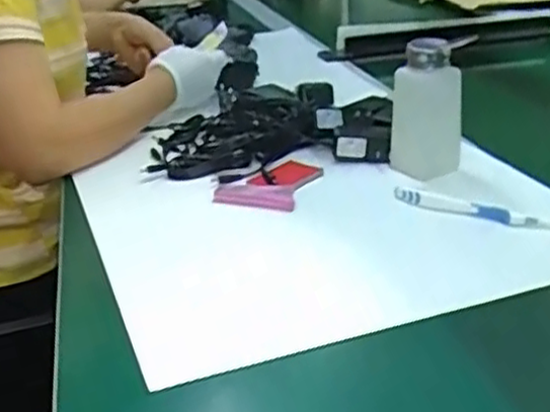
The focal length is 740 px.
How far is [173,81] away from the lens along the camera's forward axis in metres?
0.906

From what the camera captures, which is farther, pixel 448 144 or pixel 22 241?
pixel 22 241

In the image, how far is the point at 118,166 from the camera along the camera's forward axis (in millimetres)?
787

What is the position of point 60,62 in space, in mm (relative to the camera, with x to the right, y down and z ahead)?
(-255, -171, 868)

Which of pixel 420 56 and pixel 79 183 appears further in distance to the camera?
pixel 79 183

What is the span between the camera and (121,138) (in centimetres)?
88.6

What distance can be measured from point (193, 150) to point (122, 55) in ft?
1.372

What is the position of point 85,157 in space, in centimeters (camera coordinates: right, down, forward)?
(-23.2, -6.0, 90.0)

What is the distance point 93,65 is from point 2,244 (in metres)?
0.405

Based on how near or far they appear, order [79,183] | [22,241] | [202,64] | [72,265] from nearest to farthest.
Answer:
[72,265] < [79,183] < [22,241] < [202,64]

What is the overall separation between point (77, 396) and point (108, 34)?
75.0cm

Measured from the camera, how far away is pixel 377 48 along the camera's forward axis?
4.161 ft

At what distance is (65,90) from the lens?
3.000 feet

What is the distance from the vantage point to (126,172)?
0.767 metres

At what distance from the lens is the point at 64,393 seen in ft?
1.560

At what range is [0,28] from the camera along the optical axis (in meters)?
0.693

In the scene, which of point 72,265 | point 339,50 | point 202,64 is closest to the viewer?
point 72,265

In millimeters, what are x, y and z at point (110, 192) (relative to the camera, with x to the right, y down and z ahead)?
(-176, -14, 788)

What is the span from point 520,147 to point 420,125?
3.667 feet

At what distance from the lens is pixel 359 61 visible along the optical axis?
1270mm

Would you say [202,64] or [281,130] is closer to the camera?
[281,130]

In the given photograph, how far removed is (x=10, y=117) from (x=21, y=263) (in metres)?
0.180

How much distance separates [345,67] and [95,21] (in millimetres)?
419
